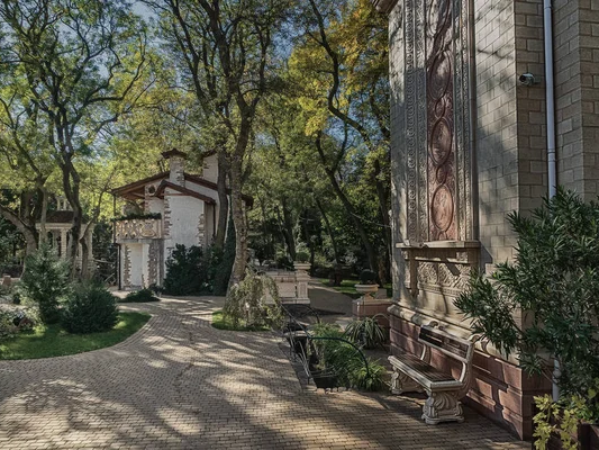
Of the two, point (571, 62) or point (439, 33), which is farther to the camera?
point (439, 33)

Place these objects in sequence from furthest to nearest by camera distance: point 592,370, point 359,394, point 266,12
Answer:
1. point 266,12
2. point 359,394
3. point 592,370

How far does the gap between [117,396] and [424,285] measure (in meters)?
5.90

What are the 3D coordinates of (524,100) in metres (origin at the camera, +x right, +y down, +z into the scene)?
(2.99, -1.65, 5.93)

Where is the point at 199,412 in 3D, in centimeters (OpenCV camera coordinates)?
(-153, 288, 700)

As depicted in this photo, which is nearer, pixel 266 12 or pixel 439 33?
pixel 439 33

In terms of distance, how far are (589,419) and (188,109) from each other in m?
21.7

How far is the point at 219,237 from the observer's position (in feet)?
86.6

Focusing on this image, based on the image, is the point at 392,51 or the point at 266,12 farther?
the point at 266,12

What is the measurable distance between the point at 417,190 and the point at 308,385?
426 centimetres

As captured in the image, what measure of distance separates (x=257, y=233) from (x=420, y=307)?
3176 cm

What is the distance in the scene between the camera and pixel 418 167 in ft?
29.2

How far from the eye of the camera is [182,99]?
23951 millimetres

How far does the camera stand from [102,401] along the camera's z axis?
25.1ft

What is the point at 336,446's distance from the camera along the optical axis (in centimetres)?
561

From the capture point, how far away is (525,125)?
5.92m

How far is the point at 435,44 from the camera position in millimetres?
8265

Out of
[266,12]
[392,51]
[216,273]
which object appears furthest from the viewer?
[216,273]

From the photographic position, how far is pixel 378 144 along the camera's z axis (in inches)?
805

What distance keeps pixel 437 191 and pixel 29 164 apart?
75.0ft

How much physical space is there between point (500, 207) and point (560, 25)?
2462 mm

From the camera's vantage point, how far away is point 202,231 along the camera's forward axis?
27240 mm

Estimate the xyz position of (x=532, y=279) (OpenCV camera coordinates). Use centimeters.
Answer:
(214, 50, 411)
